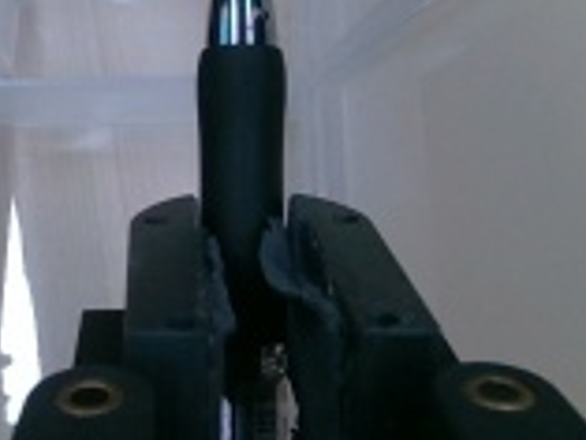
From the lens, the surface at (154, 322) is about 73 mm away.
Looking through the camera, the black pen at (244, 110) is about 92 mm away.
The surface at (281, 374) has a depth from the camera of 91 mm.
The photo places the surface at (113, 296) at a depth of 164 mm.
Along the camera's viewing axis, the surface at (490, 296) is 169 mm out.
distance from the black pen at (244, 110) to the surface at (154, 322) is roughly 30 mm
